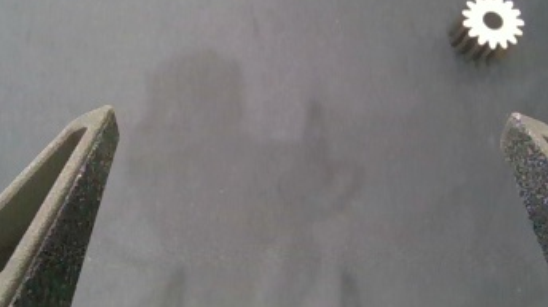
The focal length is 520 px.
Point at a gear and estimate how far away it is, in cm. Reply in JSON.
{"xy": [488, 29], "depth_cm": 35.2}
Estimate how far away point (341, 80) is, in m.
0.364
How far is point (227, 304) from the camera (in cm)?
31.5
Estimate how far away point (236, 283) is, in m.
0.318
